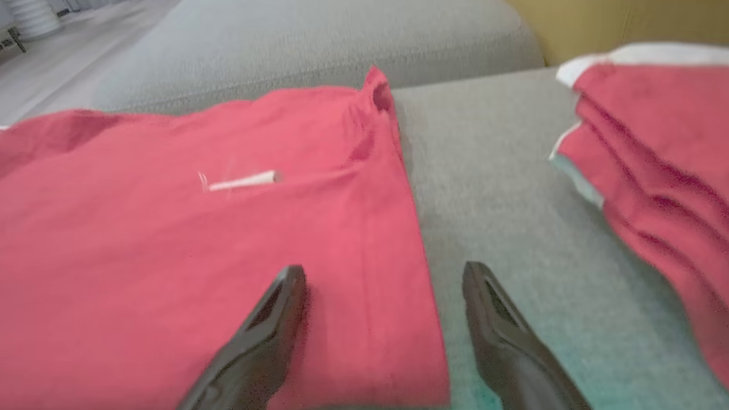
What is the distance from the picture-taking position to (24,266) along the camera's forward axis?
0.486ft

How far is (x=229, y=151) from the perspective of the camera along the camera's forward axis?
20.6 cm

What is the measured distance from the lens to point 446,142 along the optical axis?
194 mm

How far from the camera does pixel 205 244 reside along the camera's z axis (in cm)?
14.1

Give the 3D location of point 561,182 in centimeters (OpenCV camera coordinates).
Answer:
(7.9, -0.9, 15.6)

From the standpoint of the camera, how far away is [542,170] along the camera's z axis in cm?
16.3

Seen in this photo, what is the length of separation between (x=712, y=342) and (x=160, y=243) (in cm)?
17.2

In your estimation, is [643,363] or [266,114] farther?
[266,114]

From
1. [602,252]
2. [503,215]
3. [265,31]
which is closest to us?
[602,252]

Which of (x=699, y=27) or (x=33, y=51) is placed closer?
(x=699, y=27)

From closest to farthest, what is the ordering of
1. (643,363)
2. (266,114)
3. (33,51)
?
1. (643,363)
2. (266,114)
3. (33,51)

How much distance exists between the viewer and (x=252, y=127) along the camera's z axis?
22.8cm

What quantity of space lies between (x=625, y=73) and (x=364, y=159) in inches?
3.88

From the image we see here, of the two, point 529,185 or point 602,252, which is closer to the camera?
point 602,252

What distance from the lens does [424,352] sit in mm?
90

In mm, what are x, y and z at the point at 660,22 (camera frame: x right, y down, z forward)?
(270, -167, 355)

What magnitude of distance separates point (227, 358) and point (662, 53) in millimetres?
177

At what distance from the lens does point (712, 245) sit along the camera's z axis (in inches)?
3.47

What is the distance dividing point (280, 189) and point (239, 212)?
0.018m

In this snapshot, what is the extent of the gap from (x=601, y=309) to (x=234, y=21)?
0.535 metres

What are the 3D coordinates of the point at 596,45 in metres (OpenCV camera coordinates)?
(0.238, -0.163, 0.404)

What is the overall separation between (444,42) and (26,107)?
6.088 feet

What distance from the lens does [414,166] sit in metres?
0.179
